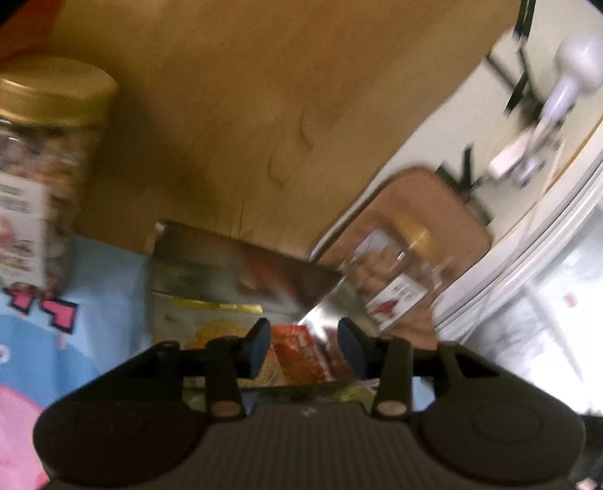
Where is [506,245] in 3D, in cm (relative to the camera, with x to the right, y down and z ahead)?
(42.3, -2.9, 49.4)

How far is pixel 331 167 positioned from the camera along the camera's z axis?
29.0 cm

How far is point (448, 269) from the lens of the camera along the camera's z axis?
490mm

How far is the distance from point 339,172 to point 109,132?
0.241 m

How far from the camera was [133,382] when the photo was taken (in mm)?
61

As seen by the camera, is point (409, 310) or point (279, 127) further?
point (409, 310)

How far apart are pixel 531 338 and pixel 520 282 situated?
120 millimetres

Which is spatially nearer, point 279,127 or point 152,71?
point 152,71

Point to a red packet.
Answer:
(298, 354)

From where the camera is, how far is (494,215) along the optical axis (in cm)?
42.7

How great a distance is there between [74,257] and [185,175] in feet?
0.437

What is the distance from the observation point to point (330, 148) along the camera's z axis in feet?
0.892

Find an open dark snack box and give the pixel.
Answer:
(211, 264)

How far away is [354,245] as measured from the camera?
14.00 inches

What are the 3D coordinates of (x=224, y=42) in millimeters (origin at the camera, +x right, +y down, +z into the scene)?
(-68, -174, 168)

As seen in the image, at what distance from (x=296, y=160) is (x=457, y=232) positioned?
0.949 feet

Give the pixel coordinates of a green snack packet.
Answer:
(347,394)

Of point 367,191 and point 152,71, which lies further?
point 367,191

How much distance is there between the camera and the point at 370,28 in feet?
0.595

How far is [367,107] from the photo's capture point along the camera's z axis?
245 millimetres
